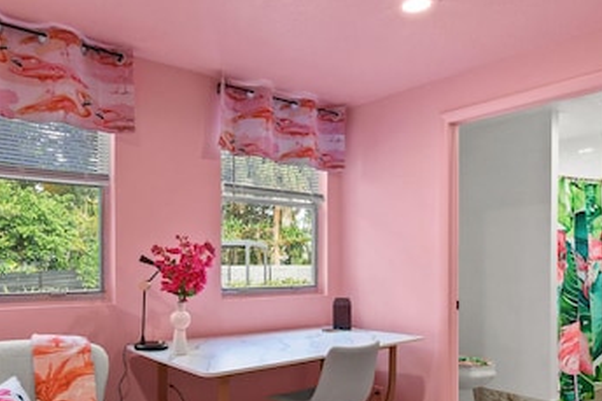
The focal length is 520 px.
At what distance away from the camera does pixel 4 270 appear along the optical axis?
2.44 metres

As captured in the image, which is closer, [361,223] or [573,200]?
[361,223]

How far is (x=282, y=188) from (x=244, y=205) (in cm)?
37

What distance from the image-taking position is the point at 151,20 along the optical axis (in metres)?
2.58

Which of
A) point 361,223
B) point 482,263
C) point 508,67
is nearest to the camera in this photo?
point 508,67

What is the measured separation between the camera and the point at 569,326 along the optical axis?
181 inches

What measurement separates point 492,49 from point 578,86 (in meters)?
0.48

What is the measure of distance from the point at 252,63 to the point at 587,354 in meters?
3.76

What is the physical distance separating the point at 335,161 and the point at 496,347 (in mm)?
2162

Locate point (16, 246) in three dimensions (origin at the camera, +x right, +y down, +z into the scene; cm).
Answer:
(-147, 23, 251)

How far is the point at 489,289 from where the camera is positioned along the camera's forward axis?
4677 millimetres

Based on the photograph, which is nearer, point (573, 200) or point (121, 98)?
point (121, 98)

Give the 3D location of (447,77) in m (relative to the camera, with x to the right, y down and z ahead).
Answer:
(0.90, -0.76, 3.55)

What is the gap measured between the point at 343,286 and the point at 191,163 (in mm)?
1612

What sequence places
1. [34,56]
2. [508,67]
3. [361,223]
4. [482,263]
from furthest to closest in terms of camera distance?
1. [482,263]
2. [361,223]
3. [508,67]
4. [34,56]

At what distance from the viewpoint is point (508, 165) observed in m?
4.66

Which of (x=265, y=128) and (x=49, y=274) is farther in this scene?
(x=265, y=128)

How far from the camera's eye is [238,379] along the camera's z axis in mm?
3290

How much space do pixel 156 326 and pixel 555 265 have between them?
10.4ft

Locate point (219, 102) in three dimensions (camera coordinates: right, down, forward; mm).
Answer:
(-528, -610, 3314)

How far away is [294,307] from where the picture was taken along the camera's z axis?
374 centimetres

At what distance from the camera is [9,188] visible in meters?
2.52

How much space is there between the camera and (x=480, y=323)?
4709 millimetres
